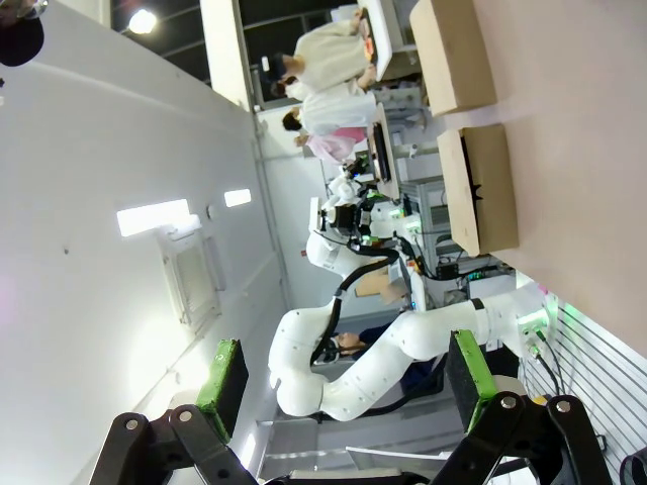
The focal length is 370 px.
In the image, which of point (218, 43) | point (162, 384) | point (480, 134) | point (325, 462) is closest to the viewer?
point (480, 134)

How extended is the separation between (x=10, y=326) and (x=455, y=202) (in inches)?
66.49

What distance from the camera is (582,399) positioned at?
24.77 inches

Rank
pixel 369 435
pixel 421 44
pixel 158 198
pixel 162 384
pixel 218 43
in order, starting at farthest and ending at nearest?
pixel 218 43 → pixel 369 435 → pixel 158 198 → pixel 162 384 → pixel 421 44

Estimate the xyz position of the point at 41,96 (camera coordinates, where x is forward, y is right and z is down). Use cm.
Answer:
(139.3, -146.0, -79.5)

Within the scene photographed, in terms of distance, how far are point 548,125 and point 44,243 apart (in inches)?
75.65

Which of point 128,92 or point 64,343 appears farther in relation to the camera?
point 128,92

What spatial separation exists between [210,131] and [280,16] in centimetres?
279.7

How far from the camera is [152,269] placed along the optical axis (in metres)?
2.332

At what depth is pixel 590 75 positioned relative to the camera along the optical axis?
12.78 inches

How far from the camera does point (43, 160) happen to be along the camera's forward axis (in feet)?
4.687

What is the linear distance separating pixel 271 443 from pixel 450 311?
3.645 metres

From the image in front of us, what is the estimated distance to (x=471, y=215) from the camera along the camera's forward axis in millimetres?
678

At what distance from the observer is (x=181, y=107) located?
3.079 meters

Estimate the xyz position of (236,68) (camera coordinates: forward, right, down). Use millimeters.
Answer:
(4892, -1290, -2677)

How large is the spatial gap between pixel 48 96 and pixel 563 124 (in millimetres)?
2161

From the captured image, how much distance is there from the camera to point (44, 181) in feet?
4.703

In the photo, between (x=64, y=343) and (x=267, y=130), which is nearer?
(x=64, y=343)

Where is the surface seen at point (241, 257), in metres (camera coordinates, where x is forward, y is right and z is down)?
(4.039, -0.918, 0.082)

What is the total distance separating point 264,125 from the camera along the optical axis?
534.0 cm

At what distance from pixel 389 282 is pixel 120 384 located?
2.379 metres

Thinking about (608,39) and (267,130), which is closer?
(608,39)

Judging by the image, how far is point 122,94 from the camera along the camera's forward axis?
7.113 feet
